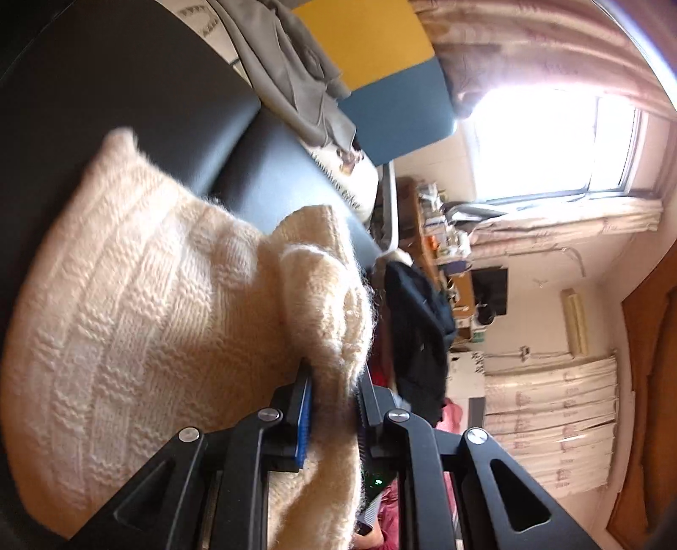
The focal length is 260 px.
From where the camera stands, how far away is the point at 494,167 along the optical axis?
124.5 centimetres

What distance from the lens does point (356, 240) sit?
559 mm

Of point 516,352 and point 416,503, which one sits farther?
point 516,352

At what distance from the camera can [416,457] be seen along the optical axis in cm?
5.7

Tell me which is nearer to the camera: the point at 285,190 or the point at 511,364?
the point at 285,190

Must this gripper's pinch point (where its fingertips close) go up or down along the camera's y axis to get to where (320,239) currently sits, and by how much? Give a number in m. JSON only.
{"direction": "up", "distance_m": 0.067}

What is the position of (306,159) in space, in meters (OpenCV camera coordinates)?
(-0.048, -0.236, 0.412)

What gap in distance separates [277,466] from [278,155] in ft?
1.285

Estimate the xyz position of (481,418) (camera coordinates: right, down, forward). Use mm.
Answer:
(1667, 1409, 2316)

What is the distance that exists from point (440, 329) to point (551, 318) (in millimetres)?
2963

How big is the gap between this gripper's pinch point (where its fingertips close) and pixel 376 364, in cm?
40.5

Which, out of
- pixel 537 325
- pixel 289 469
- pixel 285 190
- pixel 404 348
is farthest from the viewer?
pixel 537 325

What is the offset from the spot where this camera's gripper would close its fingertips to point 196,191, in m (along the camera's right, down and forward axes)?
(-0.140, -0.140, 0.096)

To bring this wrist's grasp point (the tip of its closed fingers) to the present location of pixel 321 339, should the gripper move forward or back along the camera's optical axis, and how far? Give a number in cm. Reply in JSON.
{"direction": "back", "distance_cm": 2.5}

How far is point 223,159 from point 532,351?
332.5 cm

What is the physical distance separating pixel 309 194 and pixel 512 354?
313.6 cm

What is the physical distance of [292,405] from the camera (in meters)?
0.082

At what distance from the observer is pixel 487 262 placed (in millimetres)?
2113

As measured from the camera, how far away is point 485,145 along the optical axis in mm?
1118

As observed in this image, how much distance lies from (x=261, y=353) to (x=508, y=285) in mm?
2787

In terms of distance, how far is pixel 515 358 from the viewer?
96.38 inches

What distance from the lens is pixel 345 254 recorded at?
0.145 m

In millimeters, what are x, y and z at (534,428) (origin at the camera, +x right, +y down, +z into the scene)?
(2220, 1498, 1917)

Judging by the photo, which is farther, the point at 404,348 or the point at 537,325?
the point at 537,325

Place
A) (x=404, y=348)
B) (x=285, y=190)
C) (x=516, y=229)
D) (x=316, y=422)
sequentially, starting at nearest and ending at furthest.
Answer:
(x=316, y=422) < (x=285, y=190) < (x=404, y=348) < (x=516, y=229)

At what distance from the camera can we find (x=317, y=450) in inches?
3.57

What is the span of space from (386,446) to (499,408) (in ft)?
10.406
